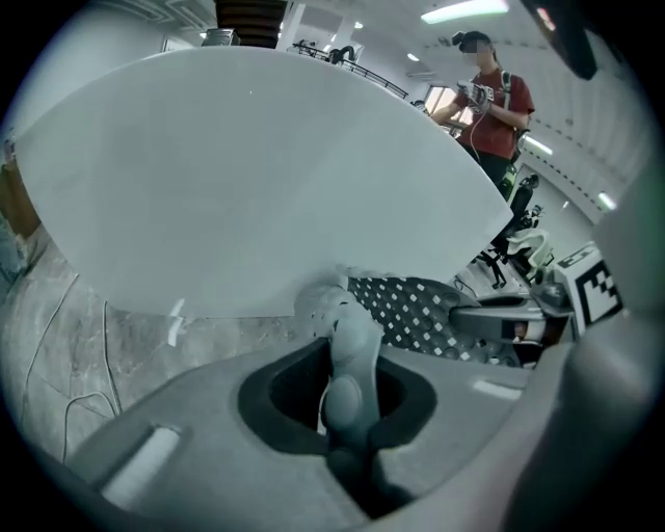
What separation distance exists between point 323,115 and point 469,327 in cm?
28.0

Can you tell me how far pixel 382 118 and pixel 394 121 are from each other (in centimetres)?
1.6

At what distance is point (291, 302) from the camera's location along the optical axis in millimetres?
423

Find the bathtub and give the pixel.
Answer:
[260, 177]

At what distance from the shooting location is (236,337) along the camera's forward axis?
0.382 m

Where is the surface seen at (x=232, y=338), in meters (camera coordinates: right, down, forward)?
(-0.281, 0.217, 0.375)

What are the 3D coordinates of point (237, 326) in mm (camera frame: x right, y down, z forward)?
(-277, 191, 402)

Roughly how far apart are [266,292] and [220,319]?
0.660 ft

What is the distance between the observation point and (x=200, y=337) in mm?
341

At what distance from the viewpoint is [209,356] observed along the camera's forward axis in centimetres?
32.0

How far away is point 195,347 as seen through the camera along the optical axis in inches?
12.53

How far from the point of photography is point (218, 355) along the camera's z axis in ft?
1.089

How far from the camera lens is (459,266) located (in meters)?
0.554

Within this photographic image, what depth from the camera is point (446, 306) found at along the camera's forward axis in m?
0.172
